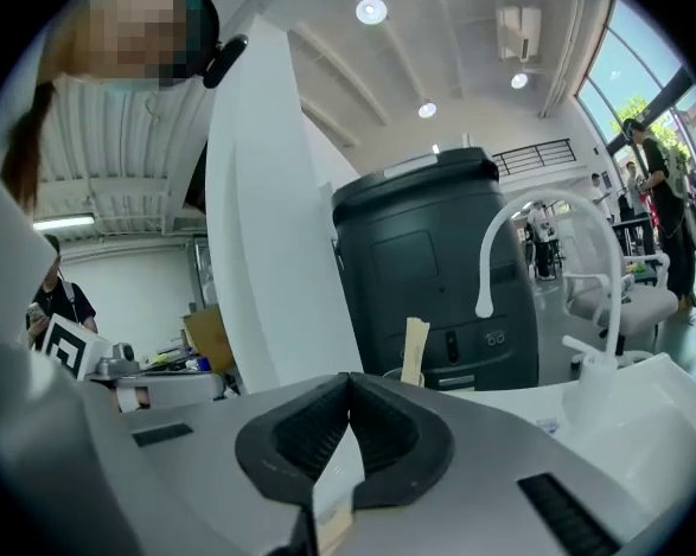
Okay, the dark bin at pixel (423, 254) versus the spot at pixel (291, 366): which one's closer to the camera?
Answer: the spot at pixel (291, 366)
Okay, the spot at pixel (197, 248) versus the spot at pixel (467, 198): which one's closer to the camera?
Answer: the spot at pixel (467, 198)
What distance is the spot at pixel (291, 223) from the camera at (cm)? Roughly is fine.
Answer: roughly 37 cm
